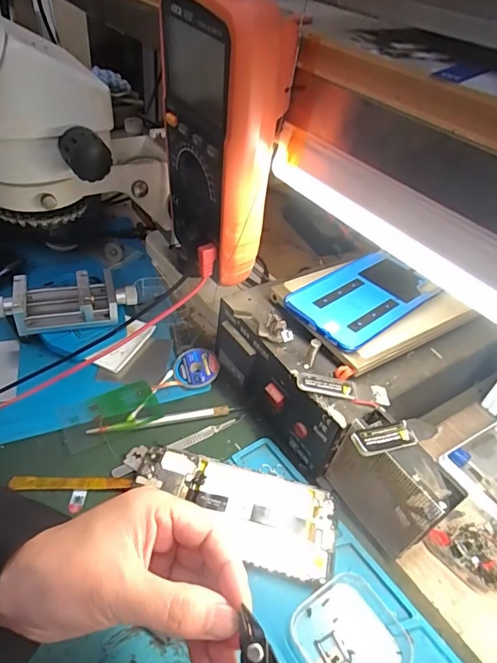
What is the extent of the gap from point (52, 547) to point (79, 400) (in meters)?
0.204

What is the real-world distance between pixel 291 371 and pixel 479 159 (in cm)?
20.4

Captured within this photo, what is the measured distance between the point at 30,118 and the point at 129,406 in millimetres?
247

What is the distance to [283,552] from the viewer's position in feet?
1.064

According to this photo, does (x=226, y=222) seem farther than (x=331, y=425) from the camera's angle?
No

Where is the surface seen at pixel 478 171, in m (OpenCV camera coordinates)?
(0.096, -0.067, 0.195)

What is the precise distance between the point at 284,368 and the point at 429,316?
13.7cm

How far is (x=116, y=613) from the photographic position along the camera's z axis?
20.1cm

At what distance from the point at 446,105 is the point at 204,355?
31.1cm

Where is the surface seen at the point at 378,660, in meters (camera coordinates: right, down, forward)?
(0.083, 0.212, 0.287)

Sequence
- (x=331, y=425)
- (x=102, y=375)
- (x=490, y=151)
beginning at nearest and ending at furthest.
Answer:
(x=490, y=151), (x=331, y=425), (x=102, y=375)

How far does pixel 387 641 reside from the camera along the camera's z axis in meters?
0.297

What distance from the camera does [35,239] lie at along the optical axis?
575 millimetres

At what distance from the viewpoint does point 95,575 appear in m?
0.206

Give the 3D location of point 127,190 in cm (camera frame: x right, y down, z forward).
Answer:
(-11.5, -13.2, 41.7)

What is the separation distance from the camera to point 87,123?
0.332 metres

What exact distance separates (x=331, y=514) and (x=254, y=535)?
6.5 centimetres

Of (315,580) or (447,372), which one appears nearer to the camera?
(315,580)

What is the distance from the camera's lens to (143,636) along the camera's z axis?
0.281 metres

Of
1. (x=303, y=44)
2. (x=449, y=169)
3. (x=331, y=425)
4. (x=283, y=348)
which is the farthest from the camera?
(x=283, y=348)

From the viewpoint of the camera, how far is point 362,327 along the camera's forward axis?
0.374 m

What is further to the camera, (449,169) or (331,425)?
(331,425)

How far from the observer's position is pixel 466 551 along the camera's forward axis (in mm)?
344
